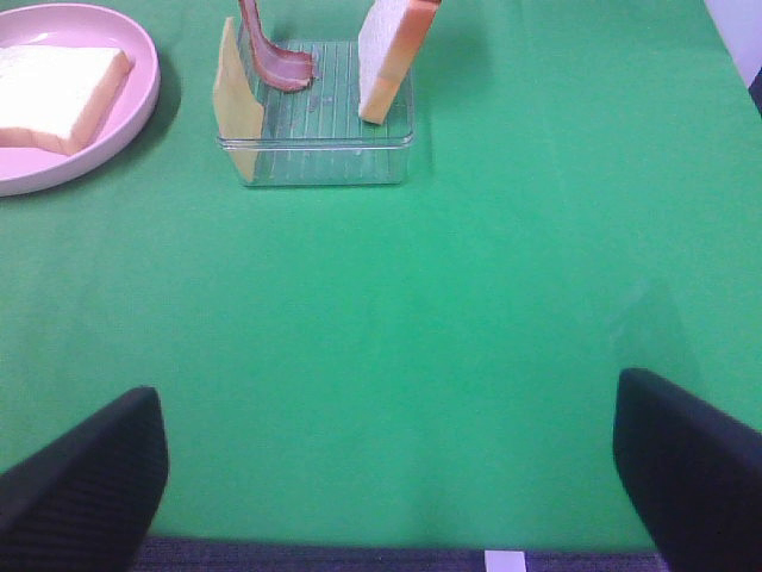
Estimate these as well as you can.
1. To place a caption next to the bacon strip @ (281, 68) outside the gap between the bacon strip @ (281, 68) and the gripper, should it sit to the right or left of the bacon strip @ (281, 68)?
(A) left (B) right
(A) left
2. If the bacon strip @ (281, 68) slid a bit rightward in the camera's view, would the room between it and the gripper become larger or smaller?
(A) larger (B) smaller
(B) smaller
